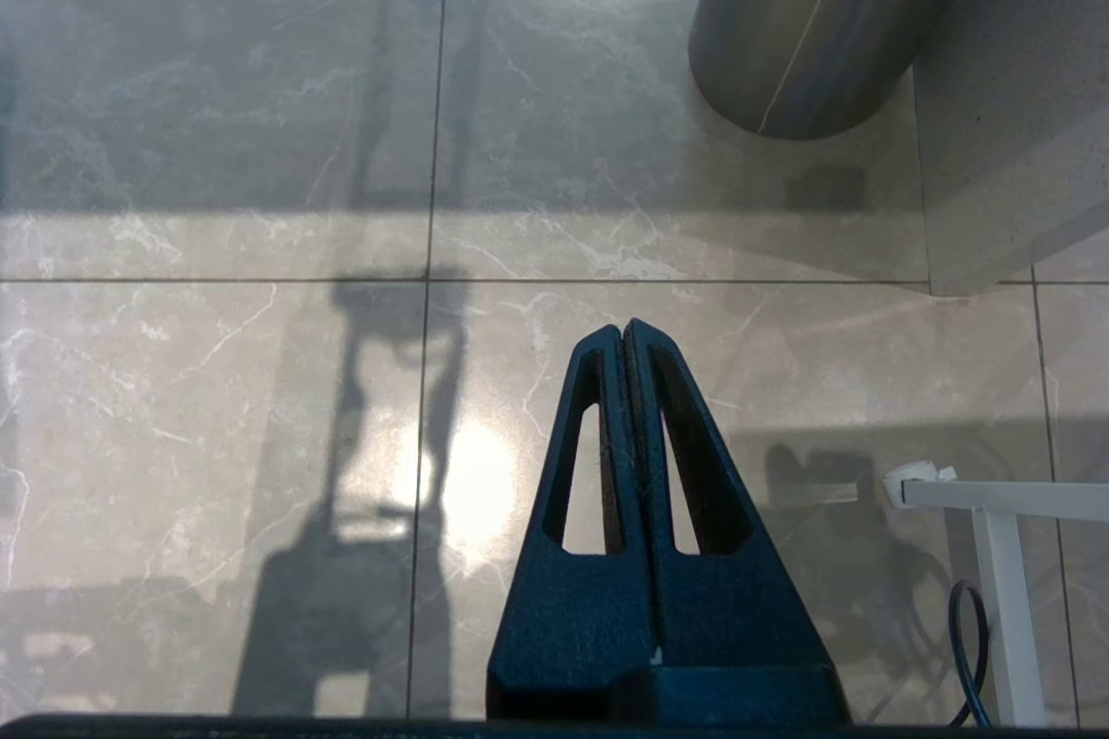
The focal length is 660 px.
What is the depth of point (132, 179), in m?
0.69
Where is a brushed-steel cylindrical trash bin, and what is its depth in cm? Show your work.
Location: (798, 60)
Endpoints: (692, 69), (905, 69)
Apparent size = 905 - 692 = 213 px
Real size ≈ 19.6 cm
Depth = focal length × real size / apparent size = 660 × 19.6 / 213 = 60.7 cm
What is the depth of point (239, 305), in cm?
66.7
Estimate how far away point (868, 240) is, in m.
0.65
